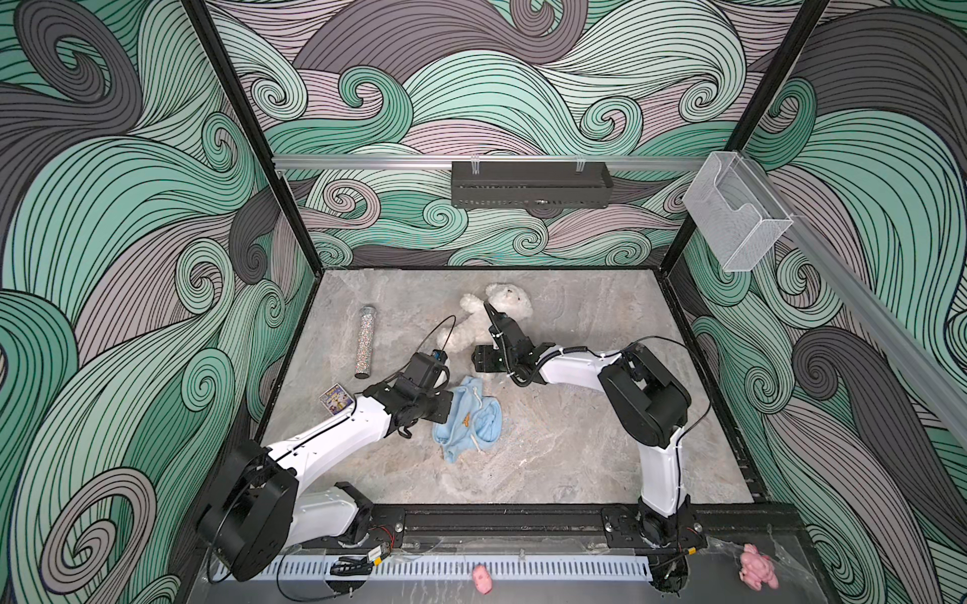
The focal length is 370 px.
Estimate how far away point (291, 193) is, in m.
1.055
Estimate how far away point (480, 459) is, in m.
0.836
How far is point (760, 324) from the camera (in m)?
0.871
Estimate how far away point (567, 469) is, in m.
0.828
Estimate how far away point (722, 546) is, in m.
0.721
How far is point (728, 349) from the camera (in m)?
0.982
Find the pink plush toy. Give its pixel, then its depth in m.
(757, 569), 0.674 m
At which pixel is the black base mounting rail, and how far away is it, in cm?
(770, 527), 74.9 cm
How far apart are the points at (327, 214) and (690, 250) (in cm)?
113.2
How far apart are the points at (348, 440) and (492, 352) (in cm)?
43.6
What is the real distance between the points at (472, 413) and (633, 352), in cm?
45.5
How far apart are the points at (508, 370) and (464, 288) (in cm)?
47.5
